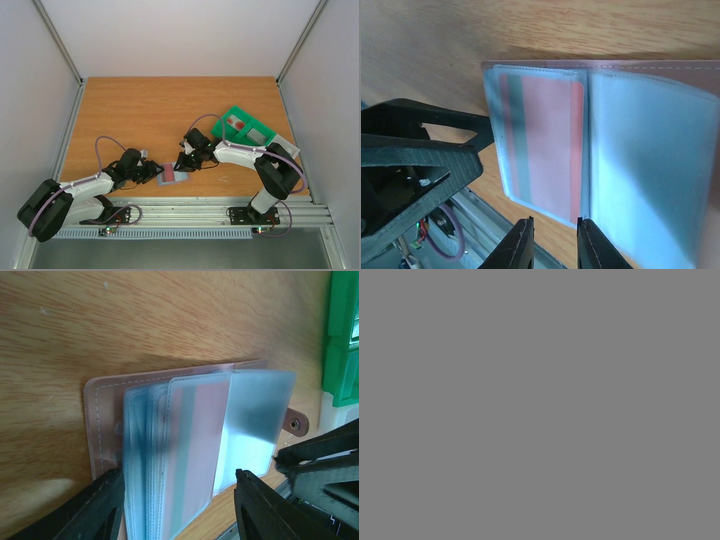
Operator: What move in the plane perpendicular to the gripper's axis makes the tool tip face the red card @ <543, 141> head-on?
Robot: left by 0.7 cm / up by 1.5 cm
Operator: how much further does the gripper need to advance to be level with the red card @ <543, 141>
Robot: roughly 5.1 cm
